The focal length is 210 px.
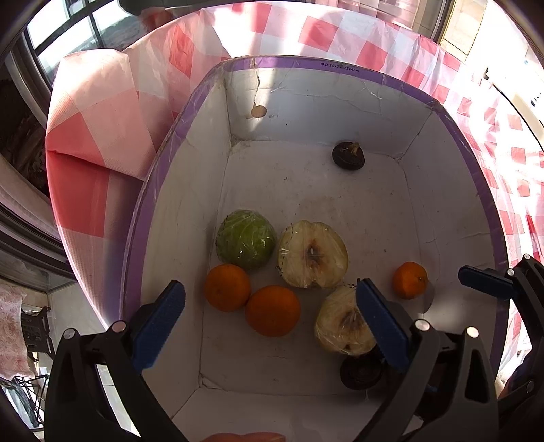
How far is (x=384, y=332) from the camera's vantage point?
7.5 cm

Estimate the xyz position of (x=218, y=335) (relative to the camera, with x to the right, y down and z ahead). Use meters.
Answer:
(-0.050, 0.106, 0.175)

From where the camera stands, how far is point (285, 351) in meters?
0.17

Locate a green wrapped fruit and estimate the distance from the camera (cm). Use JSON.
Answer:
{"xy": [245, 239], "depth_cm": 17.8}

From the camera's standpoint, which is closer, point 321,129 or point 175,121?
point 175,121

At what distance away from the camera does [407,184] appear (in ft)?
0.78

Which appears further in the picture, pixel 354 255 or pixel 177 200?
pixel 354 255

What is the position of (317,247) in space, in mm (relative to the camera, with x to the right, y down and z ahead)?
(40, 20, 178)

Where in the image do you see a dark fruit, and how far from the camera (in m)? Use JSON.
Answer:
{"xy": [347, 155], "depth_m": 0.229}

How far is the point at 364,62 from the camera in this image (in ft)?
0.88

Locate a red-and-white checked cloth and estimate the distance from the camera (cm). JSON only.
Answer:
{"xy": [112, 112], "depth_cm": 7.8}

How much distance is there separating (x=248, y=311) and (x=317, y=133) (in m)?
0.22

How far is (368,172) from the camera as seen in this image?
0.801 feet

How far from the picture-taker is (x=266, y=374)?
0.16 m

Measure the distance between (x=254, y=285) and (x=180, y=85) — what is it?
0.22 metres

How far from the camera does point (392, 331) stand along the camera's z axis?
6.8 centimetres

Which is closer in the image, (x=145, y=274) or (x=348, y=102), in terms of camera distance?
(x=145, y=274)

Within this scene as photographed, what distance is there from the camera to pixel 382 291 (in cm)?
19.1

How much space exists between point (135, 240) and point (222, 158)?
15.8 cm

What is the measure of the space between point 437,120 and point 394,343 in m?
0.23
